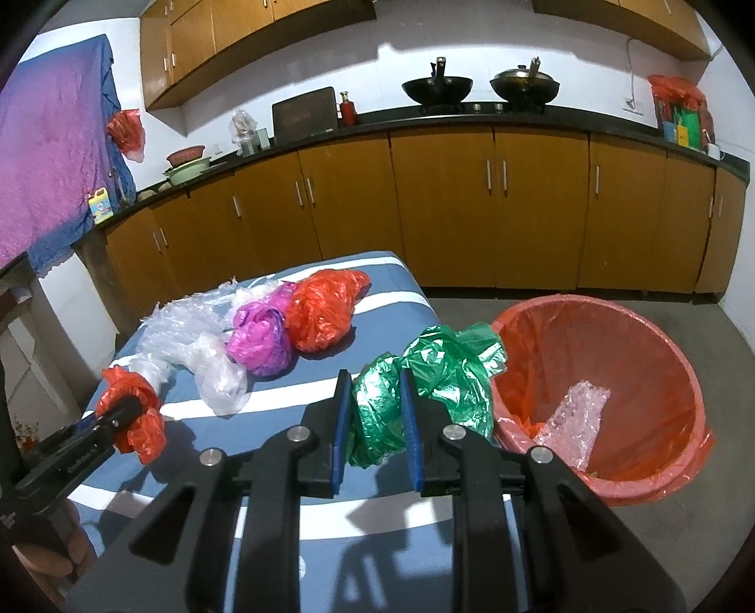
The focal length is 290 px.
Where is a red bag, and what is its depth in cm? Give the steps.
Pixel: (321, 309)
Edge pixels: (292, 294), (350, 319)
Span in the image = √((350 − 292)² + (319 − 294)²) = 63 px
Actual span ≈ 7.0 cm
Distance from the camera = focal length × actual span / span in the image = 290 × 7.0 / 63 = 32.2 cm
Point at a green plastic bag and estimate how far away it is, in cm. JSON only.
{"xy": [452, 365], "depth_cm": 12.2}
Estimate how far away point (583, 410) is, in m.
0.291
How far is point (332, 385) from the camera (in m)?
0.271
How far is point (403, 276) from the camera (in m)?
0.438
